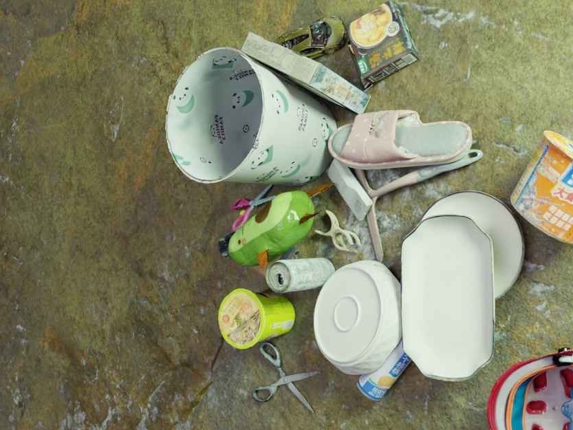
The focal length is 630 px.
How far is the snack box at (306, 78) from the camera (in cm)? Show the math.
Endpoints: (245, 38), (366, 106)
Real size ≈ 25.3 cm
Size in the image = √((366 − 245)² + (106 − 38)²) = 139 px
Depth = focal length × real size / size in the image = 630 × 25.3 / 139 = 114.7 cm
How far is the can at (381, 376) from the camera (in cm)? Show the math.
Endpoints: (362, 393), (407, 355)
Real size ≈ 10.4 cm
Size in the image = √((407 − 362)² + (393 − 355)²) = 59 px
Depth = focal length × real size / size in the image = 630 × 10.4 / 59 = 111.1 cm
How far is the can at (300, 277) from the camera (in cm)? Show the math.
Endpoints: (265, 275), (334, 272)
Real size ≈ 12.7 cm
Size in the image = √((334 − 265)² + (275 − 272)²) = 69 px
Depth = focal length × real size / size in the image = 630 × 12.7 / 69 = 116.0 cm
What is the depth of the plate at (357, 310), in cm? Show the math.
Endpoints: (357, 261), (357, 374)
Real size ≈ 20.2 cm
Size in the image = 374 − 261 = 113 px
Depth = focal length × real size / size in the image = 630 × 20.2 / 113 = 112.6 cm
